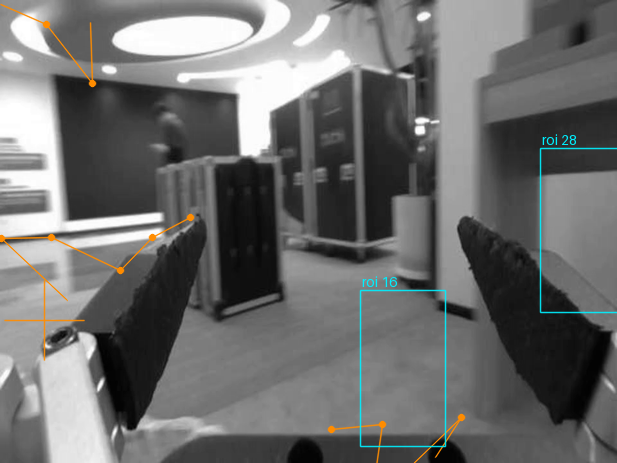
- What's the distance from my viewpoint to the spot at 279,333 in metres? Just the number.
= 1.54
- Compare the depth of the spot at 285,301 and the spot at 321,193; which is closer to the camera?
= spot at 285,301
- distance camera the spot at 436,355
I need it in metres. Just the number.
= 1.22
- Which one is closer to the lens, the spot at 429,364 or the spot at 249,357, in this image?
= spot at 429,364
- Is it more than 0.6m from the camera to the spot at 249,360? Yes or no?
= Yes
